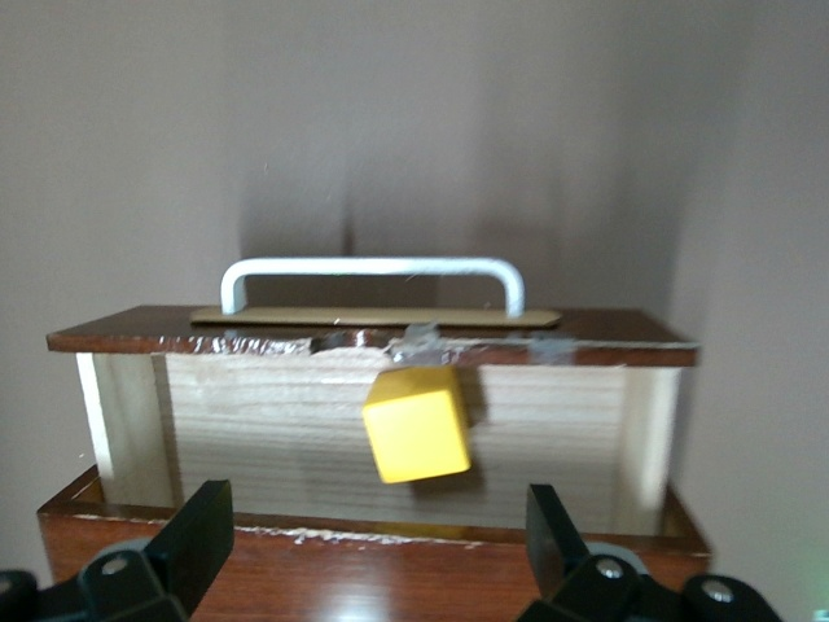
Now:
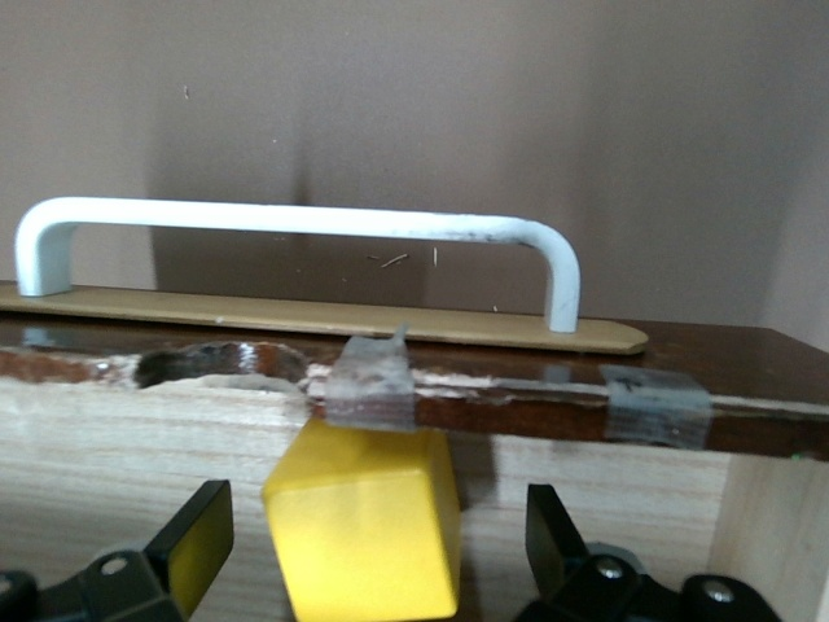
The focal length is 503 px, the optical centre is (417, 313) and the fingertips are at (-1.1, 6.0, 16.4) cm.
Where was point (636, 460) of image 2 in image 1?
[570, 390]
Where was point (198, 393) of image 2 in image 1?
[308, 365]
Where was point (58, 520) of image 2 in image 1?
[220, 451]
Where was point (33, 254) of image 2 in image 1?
[230, 292]
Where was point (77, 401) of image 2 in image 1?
[233, 375]
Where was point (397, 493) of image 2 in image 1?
[433, 404]
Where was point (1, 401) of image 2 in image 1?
[187, 378]
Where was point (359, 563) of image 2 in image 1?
[415, 444]
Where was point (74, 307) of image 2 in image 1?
[255, 318]
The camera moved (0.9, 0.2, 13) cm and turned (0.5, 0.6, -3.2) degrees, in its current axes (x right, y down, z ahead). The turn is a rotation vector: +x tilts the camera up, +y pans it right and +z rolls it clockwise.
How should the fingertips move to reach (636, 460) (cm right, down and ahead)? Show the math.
Same point in image 1: (570, 390)
Lens distortion: small
With the camera's turn undone = (570, 390) rotated by (-0.5, -0.6, 3.2) degrees = (560, 403)
Shift in x = 560 - 636 = -76 px
Pixels from centre = 560 - 417 = 143 px
Depth = (focal length · move right - pixels from centre · move ahead) / shift = (503 · 0.9 - 143 · 13) / (-76) = (452.7 - 1859) / (-76) = -1406.3 / (-76) = 18.5 cm
Right of the camera = (x - centre x) · depth / focal length = (636 - 417) · 18.5 / 503 = 8.1 cm
Down from the camera = (y - centre y) · depth / focal length = (460 - 313) · 18.5 / 503 = 5.4 cm
Offset = (right, down, depth) - fingertips = (8.1, 5.4, 18.5) - (-1.1, 6.0, 16.4) = (9.2, -0.6, 2.1) cm
Is that point where the fingertips would close? no
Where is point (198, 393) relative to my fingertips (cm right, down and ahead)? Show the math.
Same point in image 1: (308, 365)
Lens distortion: small
With the camera's turn undone = (308, 365) rotated by (-0.5, -0.6, 3.2) degrees = (300, 363)
Shift in x = 300 - 198 = 102 px
Pixels from centre = 300 - 417 = -117 px
Depth = (focal length · move right - pixels from centre · move ahead) / shift = (503 · 0.9 - (-117) · 13) / 102 = (452.7 - (-1521)) / 102 = 1973.7 / 102 = 19.4 cm
Right of the camera = (x - centre x) · depth / focal length = (198 - 417) · 19.4 / 503 = -8.4 cm
Down from the camera = (y - centre y) · depth / focal length = (393 - 313) · 19.4 / 503 = 3.1 cm
Offset = (right, down, depth) - fingertips = (-8.4, 3.1, 19.4) - (-1.1, 6.0, 16.4) = (-7.3, -2.9, 3.0) cm
Is that point where the fingertips would close? no
